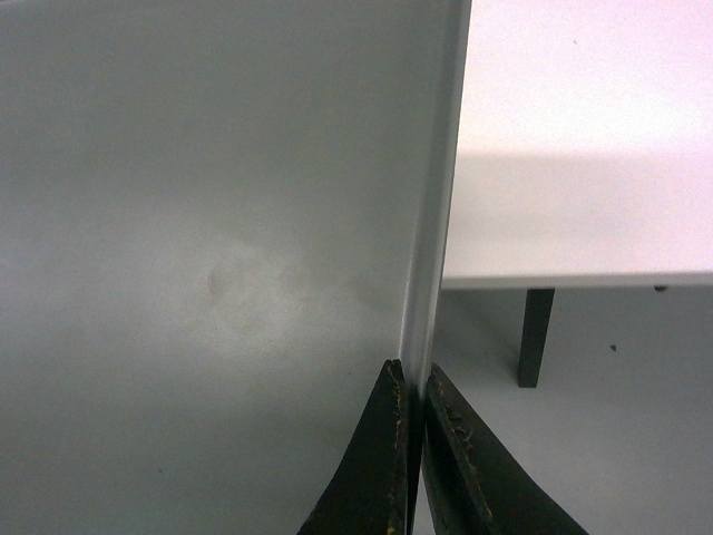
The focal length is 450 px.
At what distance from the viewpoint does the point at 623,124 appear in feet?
0.952

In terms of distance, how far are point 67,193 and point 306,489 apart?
4.90 inches

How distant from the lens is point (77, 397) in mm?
127

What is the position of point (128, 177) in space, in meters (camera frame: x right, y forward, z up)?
(-0.077, 0.143, 0.032)

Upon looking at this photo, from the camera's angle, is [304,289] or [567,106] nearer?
[304,289]

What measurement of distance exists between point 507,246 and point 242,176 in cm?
18.7

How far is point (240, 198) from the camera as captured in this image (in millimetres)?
131

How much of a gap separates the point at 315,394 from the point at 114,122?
0.118 metres

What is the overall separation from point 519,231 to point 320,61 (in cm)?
18.0

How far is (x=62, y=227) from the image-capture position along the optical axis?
0.145 metres

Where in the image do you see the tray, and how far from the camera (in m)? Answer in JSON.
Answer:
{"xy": [199, 223], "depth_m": 0.132}

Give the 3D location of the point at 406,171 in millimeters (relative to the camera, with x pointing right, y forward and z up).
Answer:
(11, 122, 29)

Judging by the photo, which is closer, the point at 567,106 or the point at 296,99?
the point at 296,99

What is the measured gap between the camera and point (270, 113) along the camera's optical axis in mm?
137

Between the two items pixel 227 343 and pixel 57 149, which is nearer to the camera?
pixel 227 343

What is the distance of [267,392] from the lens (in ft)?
0.374

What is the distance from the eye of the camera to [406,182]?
0.122m

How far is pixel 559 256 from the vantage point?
0.864 ft
